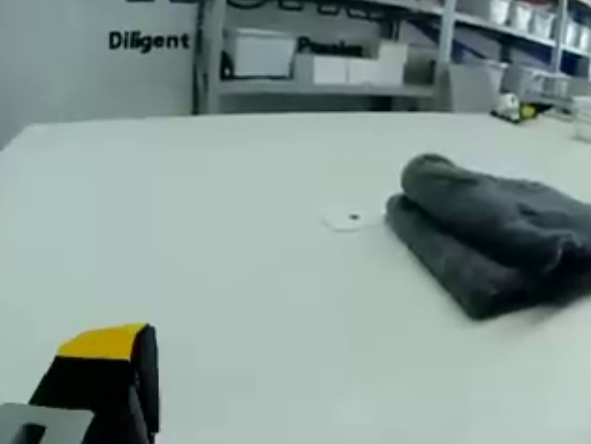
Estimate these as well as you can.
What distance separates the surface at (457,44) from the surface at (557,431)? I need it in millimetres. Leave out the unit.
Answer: 3678
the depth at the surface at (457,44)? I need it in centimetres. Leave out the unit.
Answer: 314.3
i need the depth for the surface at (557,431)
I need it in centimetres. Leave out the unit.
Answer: 16.1
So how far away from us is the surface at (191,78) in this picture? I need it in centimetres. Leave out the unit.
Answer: 239.9
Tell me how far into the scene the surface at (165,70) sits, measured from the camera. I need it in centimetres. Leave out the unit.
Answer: 231.6
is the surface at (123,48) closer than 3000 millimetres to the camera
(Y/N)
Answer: Y
